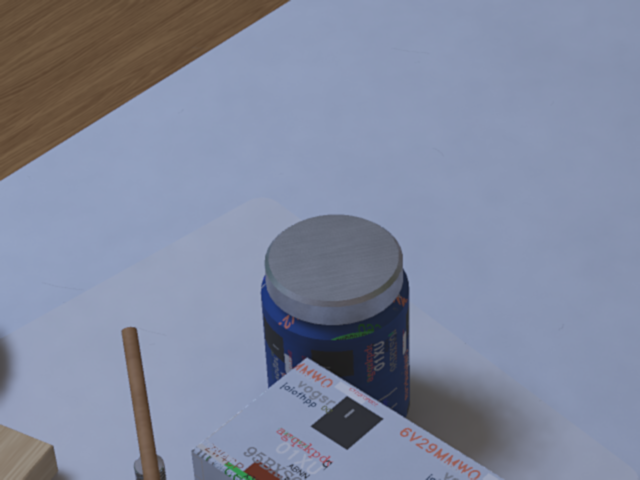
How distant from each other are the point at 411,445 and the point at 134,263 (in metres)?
0.265

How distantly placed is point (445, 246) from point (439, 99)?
0.134m

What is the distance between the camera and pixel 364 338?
84.2cm

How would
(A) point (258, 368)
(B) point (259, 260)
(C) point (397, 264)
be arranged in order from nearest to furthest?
(C) point (397, 264)
(A) point (258, 368)
(B) point (259, 260)

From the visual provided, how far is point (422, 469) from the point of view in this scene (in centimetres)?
78.7

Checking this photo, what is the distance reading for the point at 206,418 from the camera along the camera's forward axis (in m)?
0.917

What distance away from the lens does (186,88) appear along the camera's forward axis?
1.128 metres

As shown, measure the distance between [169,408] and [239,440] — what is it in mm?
127

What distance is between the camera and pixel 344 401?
81.9 cm

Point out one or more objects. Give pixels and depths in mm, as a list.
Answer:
- jar [339, 305]: 829 mm

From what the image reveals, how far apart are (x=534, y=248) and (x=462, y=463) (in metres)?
0.242

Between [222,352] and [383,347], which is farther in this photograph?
[222,352]

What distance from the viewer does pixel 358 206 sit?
3.403 feet

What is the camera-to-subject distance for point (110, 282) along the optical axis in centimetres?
99.6

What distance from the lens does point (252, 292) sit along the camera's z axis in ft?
3.235

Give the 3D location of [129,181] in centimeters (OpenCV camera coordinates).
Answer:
(-11.0, -3.4, 106.2)

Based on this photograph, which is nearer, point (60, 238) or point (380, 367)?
point (380, 367)

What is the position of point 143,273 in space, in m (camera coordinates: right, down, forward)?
(-0.096, 0.018, 1.001)
